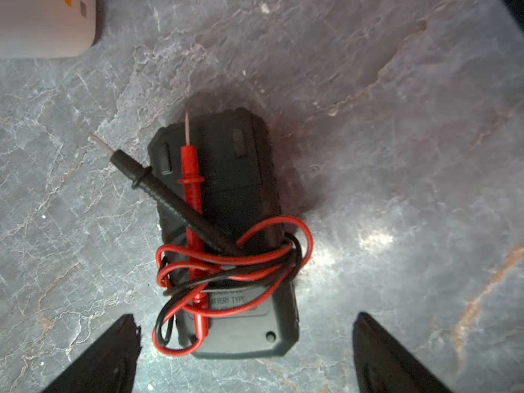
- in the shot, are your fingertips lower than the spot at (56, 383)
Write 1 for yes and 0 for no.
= 0
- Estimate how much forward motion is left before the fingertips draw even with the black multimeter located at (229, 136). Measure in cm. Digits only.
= 6.0
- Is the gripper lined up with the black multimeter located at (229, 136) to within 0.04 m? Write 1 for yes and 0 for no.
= 0
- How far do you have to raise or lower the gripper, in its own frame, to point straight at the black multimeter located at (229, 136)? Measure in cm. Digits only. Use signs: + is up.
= 5.3
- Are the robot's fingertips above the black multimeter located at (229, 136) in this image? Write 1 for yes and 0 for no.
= 0
